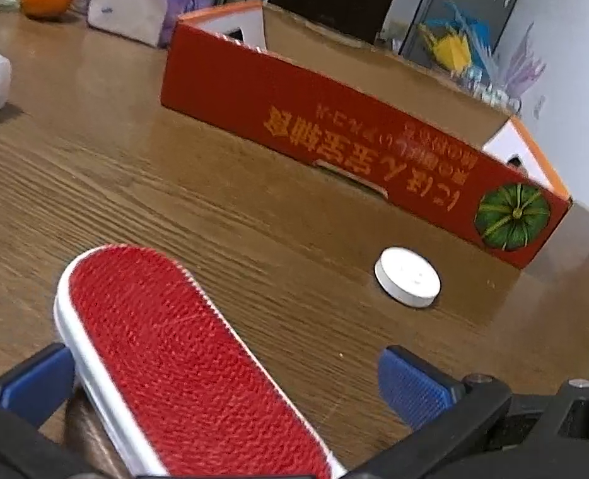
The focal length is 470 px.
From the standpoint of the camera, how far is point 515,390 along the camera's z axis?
9.27 inches

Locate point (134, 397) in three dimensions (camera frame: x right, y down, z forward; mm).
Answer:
(-40, 41, 111)

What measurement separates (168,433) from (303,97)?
0.853 ft

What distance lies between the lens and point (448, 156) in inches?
12.46

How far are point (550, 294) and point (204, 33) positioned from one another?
0.333m

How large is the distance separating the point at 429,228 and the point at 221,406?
26.0 cm

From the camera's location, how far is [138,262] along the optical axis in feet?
0.492

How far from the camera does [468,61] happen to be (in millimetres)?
2320

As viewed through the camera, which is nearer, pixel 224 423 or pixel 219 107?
pixel 224 423

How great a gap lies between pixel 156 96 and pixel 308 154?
0.134 metres

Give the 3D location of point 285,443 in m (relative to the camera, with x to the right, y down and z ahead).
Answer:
(-0.001, 0.052, 0.113)

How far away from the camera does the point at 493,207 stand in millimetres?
328

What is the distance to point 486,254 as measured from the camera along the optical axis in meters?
0.347

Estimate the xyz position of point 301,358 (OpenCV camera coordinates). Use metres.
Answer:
(0.004, 0.052, 0.201)

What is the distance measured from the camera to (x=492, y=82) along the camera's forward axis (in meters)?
2.082

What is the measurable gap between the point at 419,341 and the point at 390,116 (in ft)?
0.505

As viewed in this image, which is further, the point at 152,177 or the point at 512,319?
the point at 512,319

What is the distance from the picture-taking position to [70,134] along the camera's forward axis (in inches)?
10.81

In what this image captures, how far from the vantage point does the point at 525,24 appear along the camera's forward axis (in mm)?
2143

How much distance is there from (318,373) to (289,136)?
193mm

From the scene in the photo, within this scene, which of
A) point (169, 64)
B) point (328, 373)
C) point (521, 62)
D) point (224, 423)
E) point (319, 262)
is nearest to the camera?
point (224, 423)

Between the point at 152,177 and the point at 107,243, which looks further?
the point at 152,177

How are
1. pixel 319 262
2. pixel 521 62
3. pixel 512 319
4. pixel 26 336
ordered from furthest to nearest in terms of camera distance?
pixel 521 62 → pixel 512 319 → pixel 319 262 → pixel 26 336
